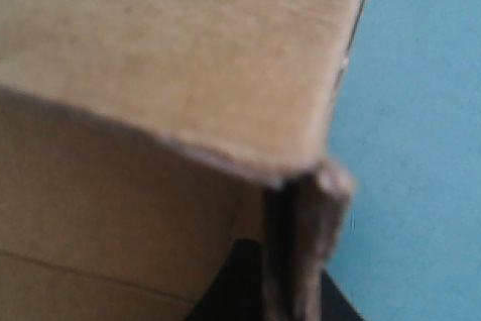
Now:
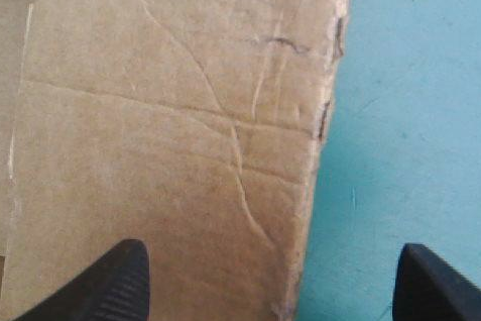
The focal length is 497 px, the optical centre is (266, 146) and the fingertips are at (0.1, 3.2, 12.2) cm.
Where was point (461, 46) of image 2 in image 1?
[457, 85]
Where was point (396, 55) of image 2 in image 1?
[399, 88]
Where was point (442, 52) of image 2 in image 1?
[440, 89]
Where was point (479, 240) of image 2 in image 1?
[467, 270]
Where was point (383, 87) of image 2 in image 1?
[386, 116]
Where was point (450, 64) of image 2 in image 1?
[447, 100]
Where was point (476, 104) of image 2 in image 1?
[469, 139]
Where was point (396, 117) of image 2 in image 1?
[396, 146]
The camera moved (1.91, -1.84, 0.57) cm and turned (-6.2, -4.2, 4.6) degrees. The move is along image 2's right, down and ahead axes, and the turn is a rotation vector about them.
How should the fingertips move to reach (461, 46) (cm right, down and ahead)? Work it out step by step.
In image 1: (457, 85)
Lens distortion: small
Without the rotation = (457, 85) rotated by (6.2, 4.2, -4.6) degrees = (497, 9)
Parallax in y = 9 - 46 = -37 px
Pixels from centre = 9 - 146 = -137 px
Depth = (focal length × move down - pixels from centre × move ahead) / parallax = (497 × (-1.84) - (-137) × 0.57) / (-37) = (-914.48 - (-78.09)) / (-37) = -836.39 / (-37) = 22.6 cm
Right of the camera = (x - centre x) × depth / focal length = (461 - 266) × 22.6 / 497 = 8.9 cm
Down from the camera = (y - centre y) × depth / focal length = (46 - 146) × 22.6 / 497 = -4.5 cm
Offset = (right, down, depth) - fingertips = (8.9, -4.5, 22.6) - (0.1, 3.2, 12.2) = (8.8, -7.7, 10.4) cm
Is that point where the fingertips would close? no
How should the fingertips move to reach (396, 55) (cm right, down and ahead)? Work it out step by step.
In image 1: (399, 88)
Lens distortion: small
Without the rotation = (399, 88) rotated by (6.2, 4.2, -4.6) degrees = (434, 18)
Parallax in x = 434 - 396 = 38 px
Pixels from centre = 434 - 266 = 168 px
Depth = (focal length × move right - pixels from centre × move ahead) / parallax = (497 × 1.91 - 168 × 0.57) / 38 = (949.27 - 95.76) / 38 = 853.51 / 38 = 22.5 cm
Right of the camera = (x - centre x) × depth / focal length = (396 - 266) × 22.5 / 497 = 5.9 cm
Down from the camera = (y - centre y) × depth / focal length = (55 - 146) × 22.5 / 497 = -4.1 cm
Offset = (right, down, depth) - fingertips = (5.9, -4.1, 22.5) - (0.1, 3.2, 12.2) = (5.8, -7.3, 10.3) cm
Is that point where the fingertips would close? no
